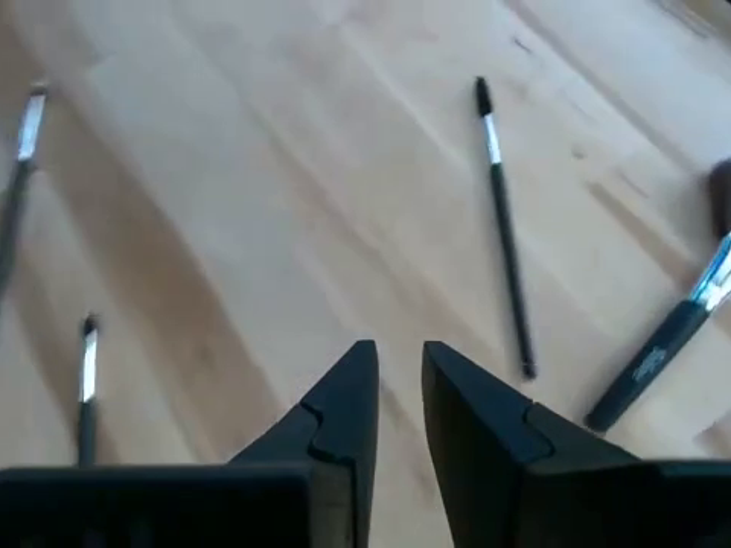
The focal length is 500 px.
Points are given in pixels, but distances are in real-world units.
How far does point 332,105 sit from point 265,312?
11.6 cm

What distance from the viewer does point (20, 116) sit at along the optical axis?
0.27 metres

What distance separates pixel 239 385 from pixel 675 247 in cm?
20.8

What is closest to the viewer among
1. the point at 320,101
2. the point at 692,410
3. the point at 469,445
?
the point at 469,445

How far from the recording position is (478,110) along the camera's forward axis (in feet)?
0.83

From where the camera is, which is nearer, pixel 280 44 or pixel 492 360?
pixel 492 360

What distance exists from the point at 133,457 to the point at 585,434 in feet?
0.66

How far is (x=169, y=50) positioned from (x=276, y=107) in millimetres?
77

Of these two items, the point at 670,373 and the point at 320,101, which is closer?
the point at 670,373

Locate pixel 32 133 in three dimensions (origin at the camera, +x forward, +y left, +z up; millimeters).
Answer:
(265, 183, 77)

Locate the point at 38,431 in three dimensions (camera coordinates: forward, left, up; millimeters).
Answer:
(214, 145, -70)

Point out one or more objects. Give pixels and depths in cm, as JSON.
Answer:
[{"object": "fluffy-headed brush", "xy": [695, 328], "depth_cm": 20.7}]

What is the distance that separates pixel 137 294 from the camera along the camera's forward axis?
233 mm

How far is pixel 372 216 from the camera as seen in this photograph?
23.9cm

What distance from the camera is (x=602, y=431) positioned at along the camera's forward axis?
0.650ft

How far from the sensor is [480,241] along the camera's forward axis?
23.2 cm

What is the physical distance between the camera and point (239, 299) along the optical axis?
22.9 cm

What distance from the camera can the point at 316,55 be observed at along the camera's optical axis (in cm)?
27.2
